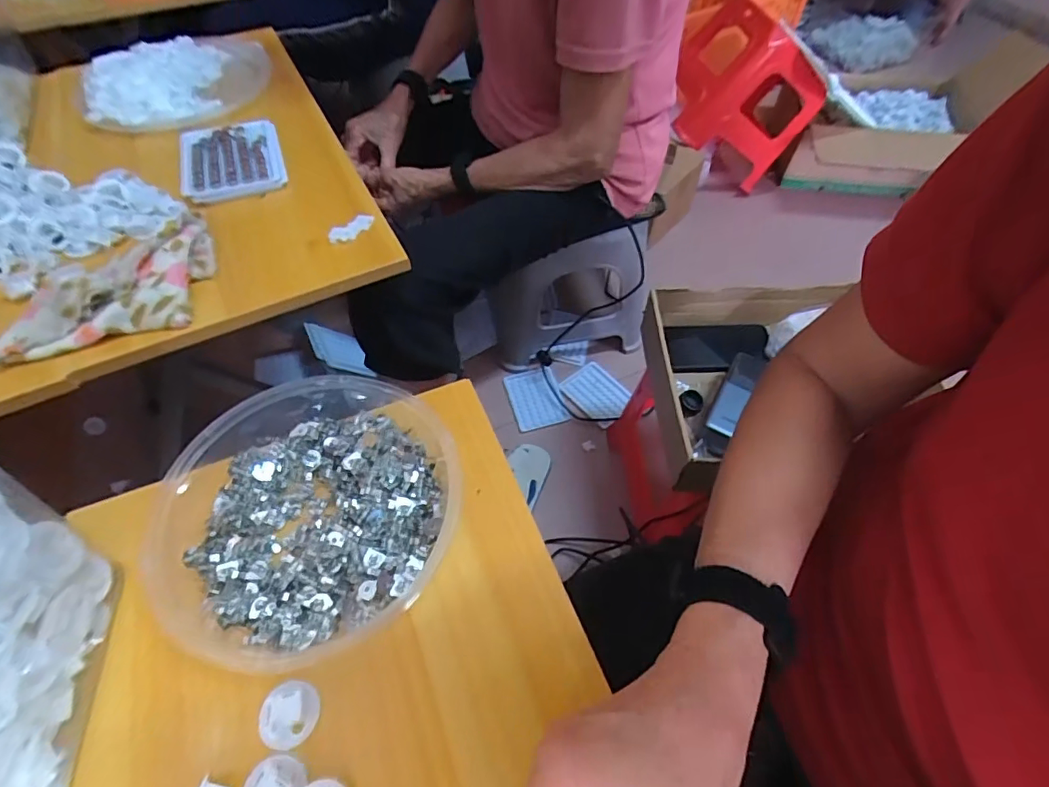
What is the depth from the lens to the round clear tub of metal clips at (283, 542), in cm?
34.4
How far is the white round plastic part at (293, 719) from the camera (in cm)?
28.9
